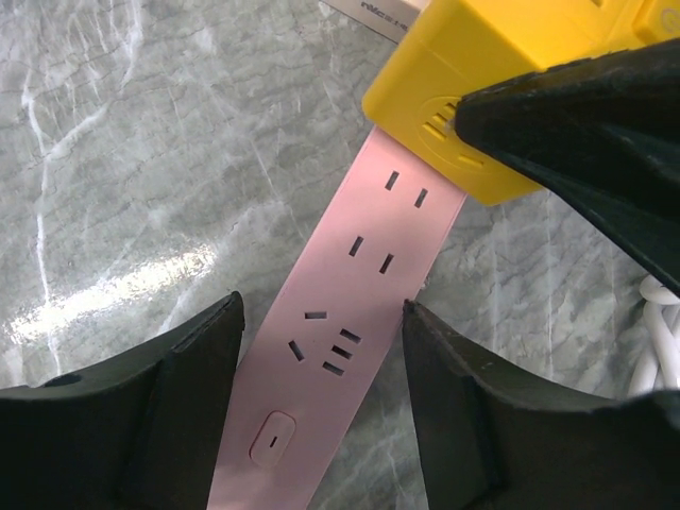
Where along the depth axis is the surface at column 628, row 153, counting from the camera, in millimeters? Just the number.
79
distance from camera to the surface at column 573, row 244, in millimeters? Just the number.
198
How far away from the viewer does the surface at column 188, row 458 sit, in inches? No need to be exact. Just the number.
4
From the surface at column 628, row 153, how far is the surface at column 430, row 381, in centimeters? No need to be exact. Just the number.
6
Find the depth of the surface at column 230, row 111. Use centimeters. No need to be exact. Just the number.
17
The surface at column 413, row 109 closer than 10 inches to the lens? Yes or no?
yes
